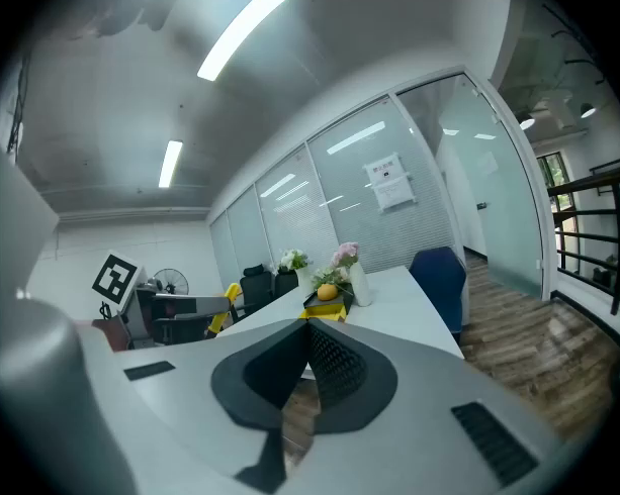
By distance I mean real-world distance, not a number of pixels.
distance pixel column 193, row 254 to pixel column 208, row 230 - 0.79 m
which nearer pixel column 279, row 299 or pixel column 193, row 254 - pixel column 279, row 299
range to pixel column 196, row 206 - 3.48 m
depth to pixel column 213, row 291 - 3.48 m
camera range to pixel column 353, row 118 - 1.34 m
